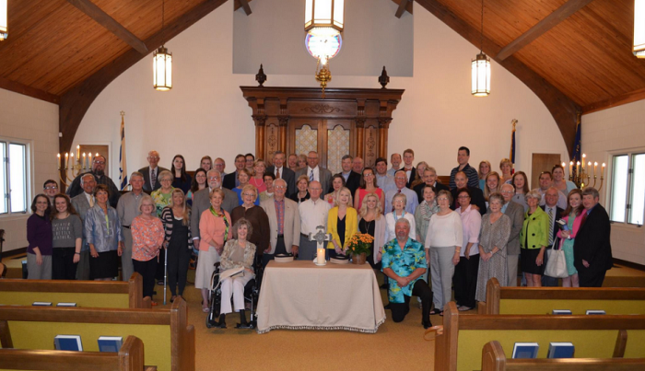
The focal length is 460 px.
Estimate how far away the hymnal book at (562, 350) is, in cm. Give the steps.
Edge pixels: (548, 350), (574, 350)
True span ≈ 16.1 cm
Apparent span = 574 - 548 = 26 px
Depth = focal length * true span / apparent span = 460 * 16.1 / 26 = 284.8 cm
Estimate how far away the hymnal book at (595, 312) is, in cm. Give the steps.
Edge pixels: (585, 312), (606, 311)
True span ≈ 14.9 cm
Apparent span = sqrt((606 - 585)^2 + (312 - 311)^2) = 21 px
Depth = focal length * true span / apparent span = 460 * 14.9 / 21 = 326.4 cm
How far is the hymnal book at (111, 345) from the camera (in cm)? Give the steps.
Edge pixels: (97, 343), (122, 344)
True span ≈ 14.6 cm
Apparent span = sqrt((122 - 97)^2 + (344 - 343)^2) = 25 px
Depth = focal length * true span / apparent span = 460 * 14.6 / 25 = 268.6 cm
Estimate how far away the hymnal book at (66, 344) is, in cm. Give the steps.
Edge pixels: (53, 342), (82, 343)
True span ≈ 16.5 cm
Apparent span = sqrt((82 - 53)^2 + (343 - 342)^2) = 29 px
Depth = focal length * true span / apparent span = 460 * 16.5 / 29 = 261.7 cm
